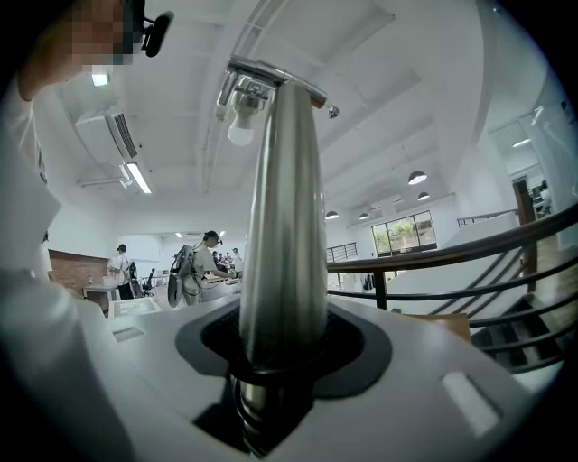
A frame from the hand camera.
The distance from the surface at x=256, y=294 to the surface at x=310, y=307 is 0.030 m.
Along the camera's viewing axis, the surface at x=244, y=160 is 3.067 m out.
The segment joining the surface at x=261, y=307 and the surface at x=237, y=170 has a length of 3.895 m.
The estimated depth of the surface at x=261, y=307 from the camera is 0.067 m.
The image puts the surface at x=310, y=307 at a depth of 0.068 m.
The distance between the lens and the surface at x=237, y=170 is 3.373 m.
The surface at x=264, y=284 is at a depth of 0.069 m.
Relative to the camera, the surface at x=334, y=121 sits at a depth of 2.458 m.
